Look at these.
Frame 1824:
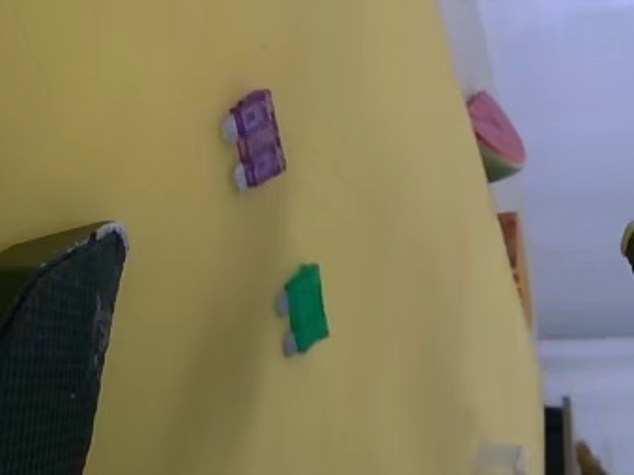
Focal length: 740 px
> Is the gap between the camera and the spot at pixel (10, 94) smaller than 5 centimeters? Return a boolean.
False
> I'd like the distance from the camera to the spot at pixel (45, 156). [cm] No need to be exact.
Maybe 10 centimeters.
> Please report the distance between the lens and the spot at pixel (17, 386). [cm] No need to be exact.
I'd say 7 centimeters.
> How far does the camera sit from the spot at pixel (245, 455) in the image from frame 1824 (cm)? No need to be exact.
I'd estimate 14 centimeters.
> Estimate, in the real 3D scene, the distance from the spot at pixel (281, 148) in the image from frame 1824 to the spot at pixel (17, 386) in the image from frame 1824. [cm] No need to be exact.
It comes to 11 centimeters.
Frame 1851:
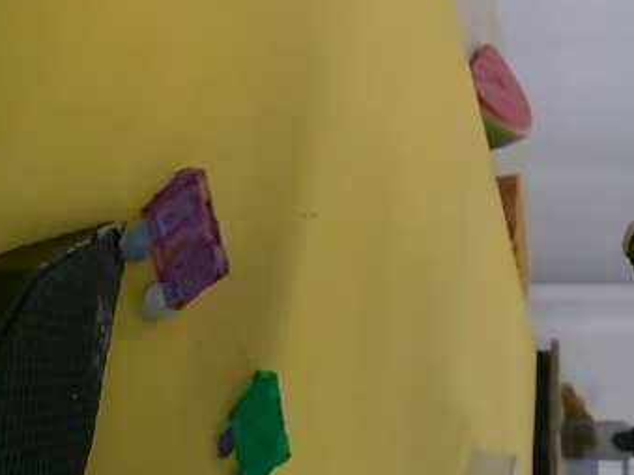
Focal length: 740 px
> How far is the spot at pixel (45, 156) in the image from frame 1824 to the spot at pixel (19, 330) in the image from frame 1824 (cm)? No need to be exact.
Just about 4 centimeters.
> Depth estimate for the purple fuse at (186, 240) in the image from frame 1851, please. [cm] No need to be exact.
About 11 centimeters from the camera.
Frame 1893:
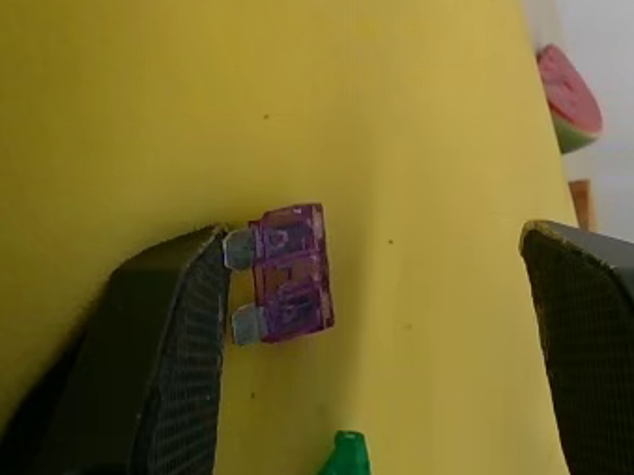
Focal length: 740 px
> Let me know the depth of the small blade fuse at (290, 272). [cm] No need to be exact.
About 10 centimeters from the camera.
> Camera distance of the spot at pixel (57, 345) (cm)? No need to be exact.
Close to 7 centimeters.
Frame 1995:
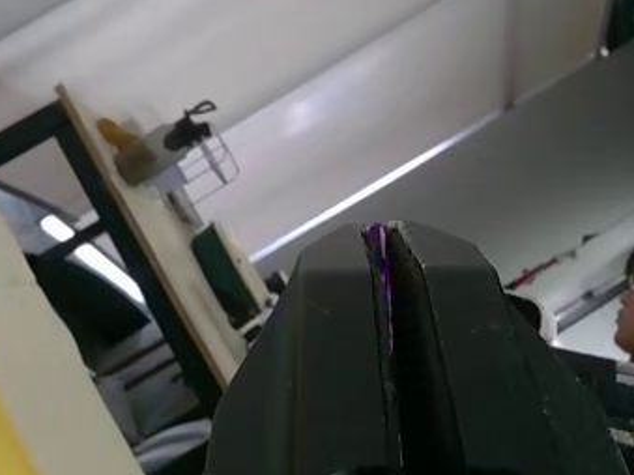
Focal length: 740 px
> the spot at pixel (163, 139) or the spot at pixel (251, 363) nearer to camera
The spot at pixel (251, 363) is the nearer one.
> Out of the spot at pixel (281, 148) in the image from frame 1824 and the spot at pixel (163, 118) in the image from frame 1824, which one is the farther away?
The spot at pixel (281, 148) in the image from frame 1824, by depth.
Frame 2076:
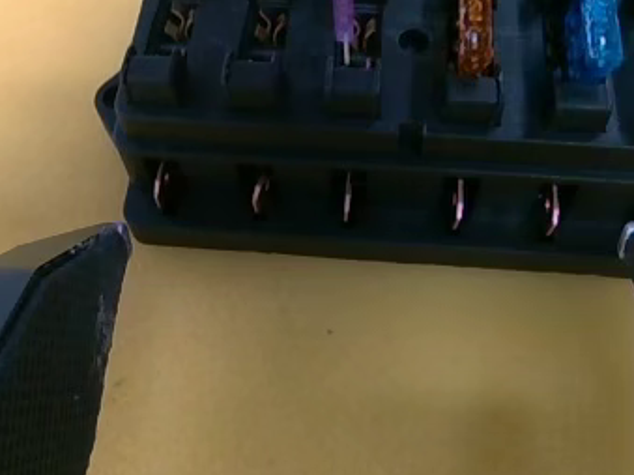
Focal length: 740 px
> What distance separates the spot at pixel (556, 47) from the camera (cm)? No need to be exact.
Roughly 12 centimeters.
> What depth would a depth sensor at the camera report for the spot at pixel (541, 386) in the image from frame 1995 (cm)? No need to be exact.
Roughly 7 centimeters.
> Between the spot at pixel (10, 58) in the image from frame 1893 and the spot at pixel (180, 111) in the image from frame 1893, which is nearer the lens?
The spot at pixel (10, 58) in the image from frame 1893 is nearer.
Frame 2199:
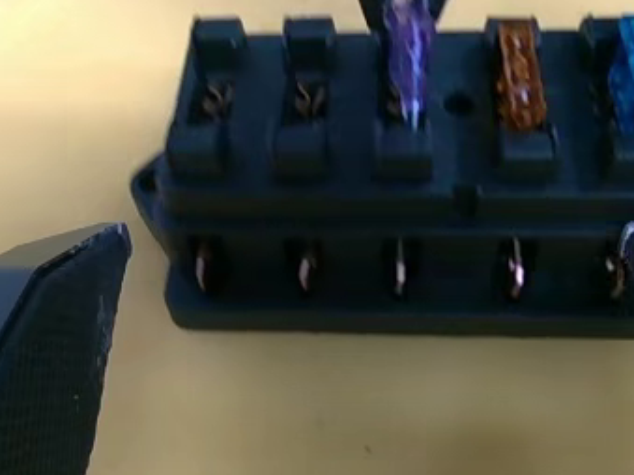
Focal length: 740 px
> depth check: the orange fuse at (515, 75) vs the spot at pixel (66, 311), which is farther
The orange fuse at (515, 75) is the more distant one.
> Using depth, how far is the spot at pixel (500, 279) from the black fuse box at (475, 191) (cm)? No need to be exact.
Estimated: 2 centimeters.
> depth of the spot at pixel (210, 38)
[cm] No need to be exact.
Around 12 centimeters.
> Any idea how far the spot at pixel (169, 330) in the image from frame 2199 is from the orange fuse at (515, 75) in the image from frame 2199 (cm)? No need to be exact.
Around 7 centimeters, point to point.
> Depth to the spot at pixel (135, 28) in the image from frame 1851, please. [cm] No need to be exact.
Around 11 centimeters.
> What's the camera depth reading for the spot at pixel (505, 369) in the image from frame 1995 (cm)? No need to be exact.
The spot at pixel (505, 369) in the image from frame 1995 sits about 7 centimeters away.
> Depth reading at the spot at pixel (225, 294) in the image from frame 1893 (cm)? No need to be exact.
9 centimeters, roughly.
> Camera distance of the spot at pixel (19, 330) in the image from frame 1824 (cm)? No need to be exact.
Depth: 7 centimeters.
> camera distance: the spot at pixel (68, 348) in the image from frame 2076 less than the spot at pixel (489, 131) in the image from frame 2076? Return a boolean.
True
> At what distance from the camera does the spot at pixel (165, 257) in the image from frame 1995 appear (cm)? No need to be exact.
Close to 132 centimeters.
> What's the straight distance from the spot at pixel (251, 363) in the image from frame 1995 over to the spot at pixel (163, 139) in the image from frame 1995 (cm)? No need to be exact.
Close to 134 centimeters.
